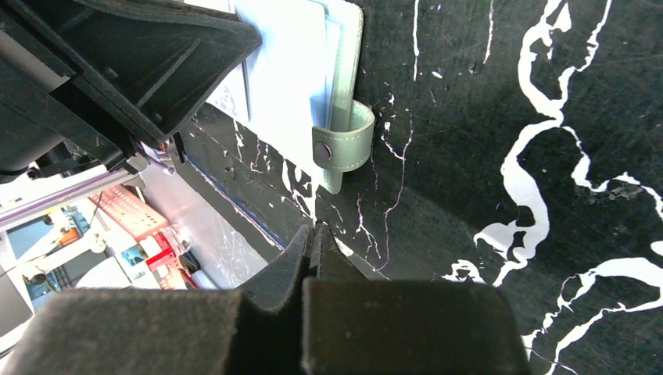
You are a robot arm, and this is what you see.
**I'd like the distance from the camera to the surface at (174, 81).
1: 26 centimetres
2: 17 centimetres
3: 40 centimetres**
2

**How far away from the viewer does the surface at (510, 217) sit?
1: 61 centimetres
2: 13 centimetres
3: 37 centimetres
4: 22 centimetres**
2

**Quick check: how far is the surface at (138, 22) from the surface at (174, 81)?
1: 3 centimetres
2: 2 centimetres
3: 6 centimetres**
1

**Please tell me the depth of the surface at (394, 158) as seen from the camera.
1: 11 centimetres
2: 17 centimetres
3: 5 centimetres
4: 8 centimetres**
2

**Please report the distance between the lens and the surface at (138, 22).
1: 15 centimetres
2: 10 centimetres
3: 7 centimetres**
1

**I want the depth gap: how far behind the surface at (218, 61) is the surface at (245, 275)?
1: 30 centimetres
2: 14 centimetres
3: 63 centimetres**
1

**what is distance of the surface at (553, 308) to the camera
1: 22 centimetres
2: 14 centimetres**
2

